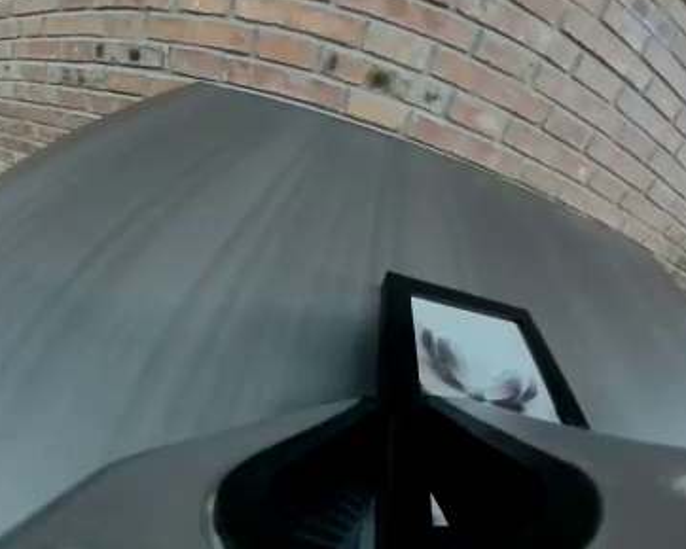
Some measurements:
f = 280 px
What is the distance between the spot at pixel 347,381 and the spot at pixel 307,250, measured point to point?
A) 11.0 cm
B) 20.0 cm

A)

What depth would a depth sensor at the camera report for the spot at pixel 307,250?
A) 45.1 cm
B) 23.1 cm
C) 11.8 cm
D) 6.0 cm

B)

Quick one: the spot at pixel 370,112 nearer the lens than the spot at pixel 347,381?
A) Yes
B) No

B)

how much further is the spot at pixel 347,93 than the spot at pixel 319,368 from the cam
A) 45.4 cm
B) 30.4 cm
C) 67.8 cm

B)

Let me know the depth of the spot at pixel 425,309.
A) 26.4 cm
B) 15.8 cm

B)

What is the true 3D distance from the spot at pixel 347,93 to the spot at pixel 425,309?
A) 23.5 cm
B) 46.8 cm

B)

